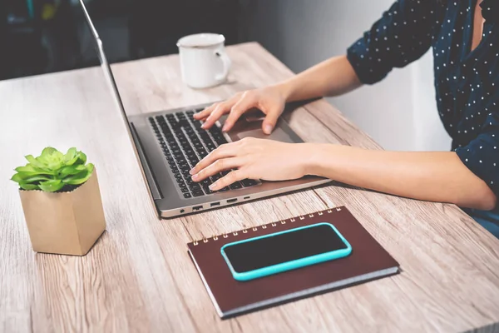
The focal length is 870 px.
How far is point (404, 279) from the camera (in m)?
0.98
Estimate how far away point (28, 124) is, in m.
1.39
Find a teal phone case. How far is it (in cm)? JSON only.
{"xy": [292, 262], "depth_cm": 97.9}
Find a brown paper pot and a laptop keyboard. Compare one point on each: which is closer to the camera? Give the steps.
Brown paper pot: at (65, 218), depth ≈ 100.1 cm
Laptop keyboard: at (190, 151), depth ≈ 125.3 cm
Comparison: 100.1 < 125.3
Answer: brown paper pot
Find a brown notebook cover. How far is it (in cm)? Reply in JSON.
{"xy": [289, 280], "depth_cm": 96.5}
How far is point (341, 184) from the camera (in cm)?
117.3
